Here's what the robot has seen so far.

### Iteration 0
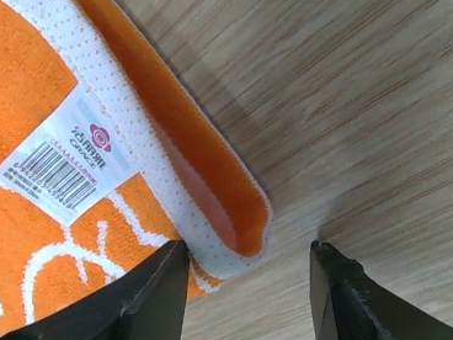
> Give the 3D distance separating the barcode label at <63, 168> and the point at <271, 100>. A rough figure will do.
80 mm
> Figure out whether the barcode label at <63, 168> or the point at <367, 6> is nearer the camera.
The point at <367, 6>
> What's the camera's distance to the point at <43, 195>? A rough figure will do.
180 mm

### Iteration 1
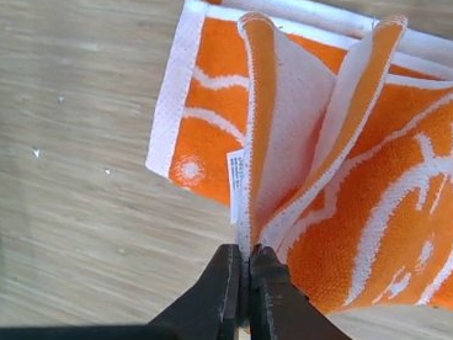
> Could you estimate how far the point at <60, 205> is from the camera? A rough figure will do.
380 mm
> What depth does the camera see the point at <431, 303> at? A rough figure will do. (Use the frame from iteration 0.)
140 mm

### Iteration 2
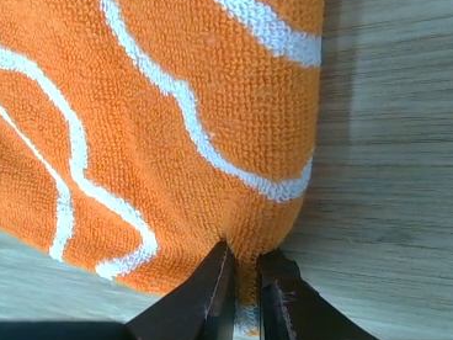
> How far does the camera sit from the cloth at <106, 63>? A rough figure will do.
136 mm
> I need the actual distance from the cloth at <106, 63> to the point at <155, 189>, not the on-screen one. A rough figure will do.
38 mm
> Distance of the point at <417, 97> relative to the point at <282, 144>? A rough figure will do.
33 mm
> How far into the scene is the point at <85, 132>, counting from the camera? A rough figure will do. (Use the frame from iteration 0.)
159 mm
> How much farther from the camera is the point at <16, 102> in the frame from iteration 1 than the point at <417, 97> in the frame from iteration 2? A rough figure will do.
263 mm
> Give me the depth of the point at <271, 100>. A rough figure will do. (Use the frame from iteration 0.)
133 mm
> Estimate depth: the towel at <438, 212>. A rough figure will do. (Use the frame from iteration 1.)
216 mm
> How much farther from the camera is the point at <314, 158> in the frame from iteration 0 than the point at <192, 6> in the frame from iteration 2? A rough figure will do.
21 mm
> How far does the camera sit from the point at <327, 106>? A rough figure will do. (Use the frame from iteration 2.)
120 mm
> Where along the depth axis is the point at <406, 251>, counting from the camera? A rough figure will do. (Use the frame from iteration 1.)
206 mm
